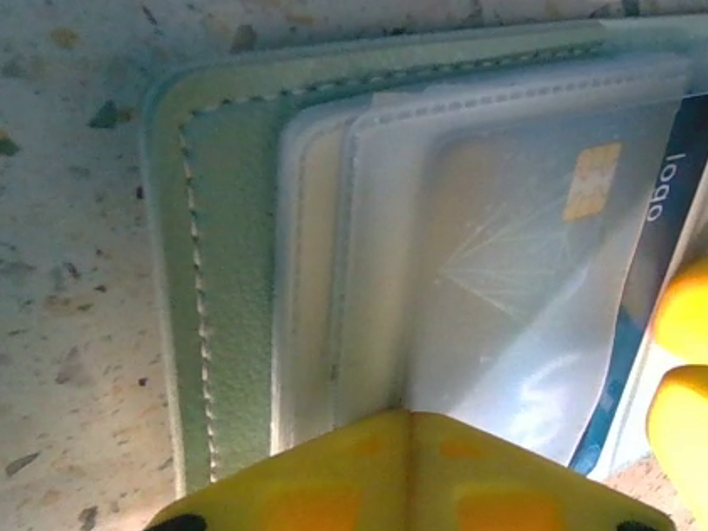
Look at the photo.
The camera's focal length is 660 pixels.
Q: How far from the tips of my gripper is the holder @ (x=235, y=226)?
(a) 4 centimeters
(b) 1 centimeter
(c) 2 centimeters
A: (a)
